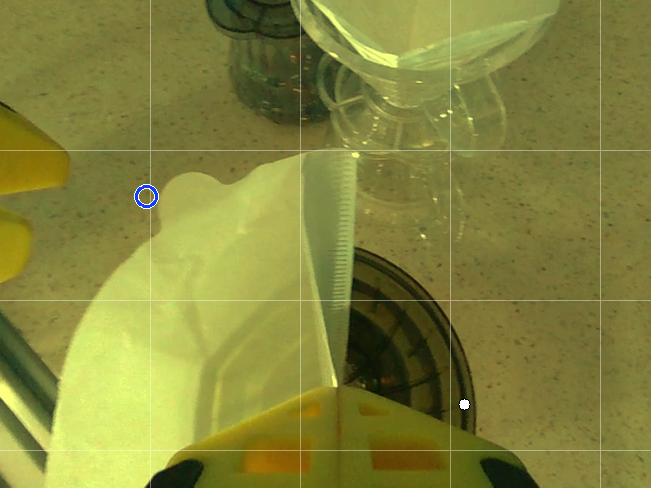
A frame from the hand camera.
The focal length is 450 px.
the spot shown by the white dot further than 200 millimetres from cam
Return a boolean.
false

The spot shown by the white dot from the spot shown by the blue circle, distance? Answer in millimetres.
291 millimetres

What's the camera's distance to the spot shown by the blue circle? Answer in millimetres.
347 millimetres

